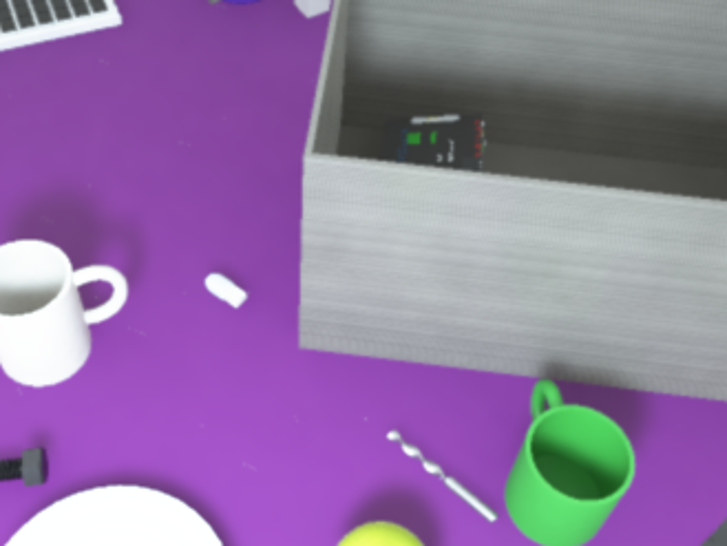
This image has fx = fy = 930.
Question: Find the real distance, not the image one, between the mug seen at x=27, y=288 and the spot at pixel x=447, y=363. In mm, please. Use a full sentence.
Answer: Measured point to point, the mug seen at x=27, y=288 and the spot at pixel x=447, y=363 are 336 mm apart.

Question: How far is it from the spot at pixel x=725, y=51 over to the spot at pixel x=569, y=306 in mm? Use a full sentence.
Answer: Going straight from the spot at pixel x=725, y=51 to the spot at pixel x=569, y=306 covers 291 mm.

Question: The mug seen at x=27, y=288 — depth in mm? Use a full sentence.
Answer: The photo places the mug seen at x=27, y=288 at a depth of 720 mm.

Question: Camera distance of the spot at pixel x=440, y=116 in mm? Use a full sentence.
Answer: The spot at pixel x=440, y=116 is at a depth of 878 mm.

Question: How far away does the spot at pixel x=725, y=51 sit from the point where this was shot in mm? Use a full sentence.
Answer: In this image, the depth of the spot at pixel x=725, y=51 is roughly 790 mm.

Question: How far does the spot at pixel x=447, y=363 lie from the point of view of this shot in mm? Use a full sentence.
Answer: The camera sees the spot at pixel x=447, y=363 at a depth of 745 mm.

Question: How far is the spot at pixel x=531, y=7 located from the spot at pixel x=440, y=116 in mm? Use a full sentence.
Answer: The spot at pixel x=531, y=7 and the spot at pixel x=440, y=116 sit about 145 mm from each other.

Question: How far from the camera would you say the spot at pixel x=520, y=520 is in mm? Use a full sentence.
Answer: The depth of the spot at pixel x=520, y=520 is 664 mm.

